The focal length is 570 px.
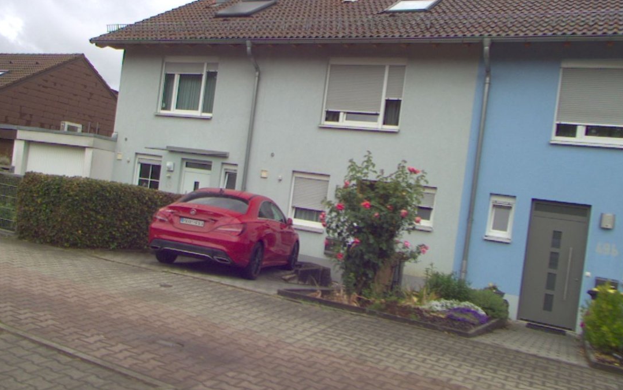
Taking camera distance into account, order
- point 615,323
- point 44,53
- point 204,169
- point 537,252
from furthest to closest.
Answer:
point 44,53
point 204,169
point 537,252
point 615,323

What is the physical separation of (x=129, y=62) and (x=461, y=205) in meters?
10.2

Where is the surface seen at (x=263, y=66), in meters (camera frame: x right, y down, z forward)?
(-1.24, -3.16, 14.51)

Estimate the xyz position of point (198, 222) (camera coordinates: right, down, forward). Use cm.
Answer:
(-178, 41, 877)

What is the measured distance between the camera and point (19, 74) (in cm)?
2270

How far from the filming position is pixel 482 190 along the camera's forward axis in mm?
12219

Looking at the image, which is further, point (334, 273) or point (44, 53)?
point (44, 53)

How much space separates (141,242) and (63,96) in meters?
16.2

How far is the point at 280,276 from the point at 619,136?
7069 mm

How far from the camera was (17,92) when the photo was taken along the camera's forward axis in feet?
72.5

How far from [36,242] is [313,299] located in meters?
4.95

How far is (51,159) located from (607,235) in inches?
575

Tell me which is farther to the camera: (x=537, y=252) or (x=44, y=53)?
(x=44, y=53)

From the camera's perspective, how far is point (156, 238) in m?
8.87

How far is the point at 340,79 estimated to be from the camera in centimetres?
1374

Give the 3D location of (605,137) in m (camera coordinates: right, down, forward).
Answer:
(5.64, -1.07, 11.47)

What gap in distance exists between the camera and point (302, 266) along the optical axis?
492 inches

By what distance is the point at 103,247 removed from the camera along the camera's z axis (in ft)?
32.0

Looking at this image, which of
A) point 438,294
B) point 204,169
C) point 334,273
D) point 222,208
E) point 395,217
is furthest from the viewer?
point 204,169

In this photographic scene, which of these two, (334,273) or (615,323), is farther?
(334,273)

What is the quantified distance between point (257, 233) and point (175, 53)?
27.6 feet

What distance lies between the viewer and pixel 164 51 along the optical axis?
52.1 feet

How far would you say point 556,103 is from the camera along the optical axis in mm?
11741
